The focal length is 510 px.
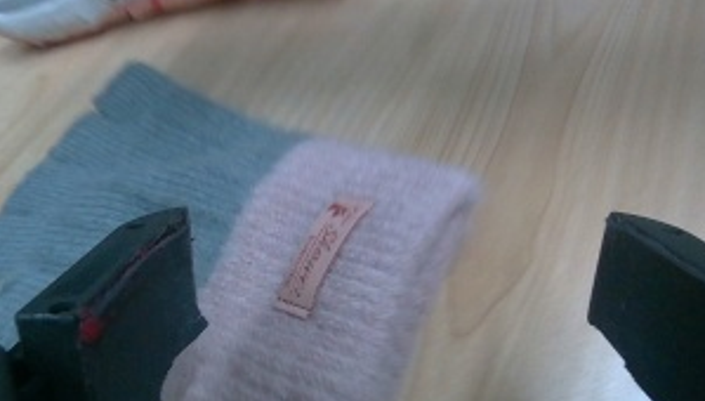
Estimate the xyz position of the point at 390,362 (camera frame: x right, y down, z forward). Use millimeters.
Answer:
(10, 43, 136)

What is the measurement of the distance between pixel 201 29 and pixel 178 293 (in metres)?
0.191

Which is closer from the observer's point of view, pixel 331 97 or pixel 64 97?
pixel 331 97

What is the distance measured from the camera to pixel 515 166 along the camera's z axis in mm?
172

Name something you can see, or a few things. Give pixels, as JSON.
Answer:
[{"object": "fuzzy pink cuff", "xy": [331, 317]}]

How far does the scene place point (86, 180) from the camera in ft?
0.609

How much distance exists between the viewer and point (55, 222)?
17.5cm

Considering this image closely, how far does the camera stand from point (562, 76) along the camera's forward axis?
0.643ft

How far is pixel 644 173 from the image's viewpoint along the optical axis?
16.4 centimetres

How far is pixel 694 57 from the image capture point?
7.61 inches

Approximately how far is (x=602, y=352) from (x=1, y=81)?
0.281 metres

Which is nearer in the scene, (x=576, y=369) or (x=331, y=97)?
(x=576, y=369)

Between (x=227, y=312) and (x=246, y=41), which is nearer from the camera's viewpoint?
(x=227, y=312)

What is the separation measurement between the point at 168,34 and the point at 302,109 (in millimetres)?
96

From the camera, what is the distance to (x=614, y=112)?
0.182m

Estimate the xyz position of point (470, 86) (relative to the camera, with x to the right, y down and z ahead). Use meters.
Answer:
(0.045, -0.044, 0.199)

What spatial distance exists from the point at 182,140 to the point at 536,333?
13.9 centimetres

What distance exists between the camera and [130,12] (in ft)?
0.825
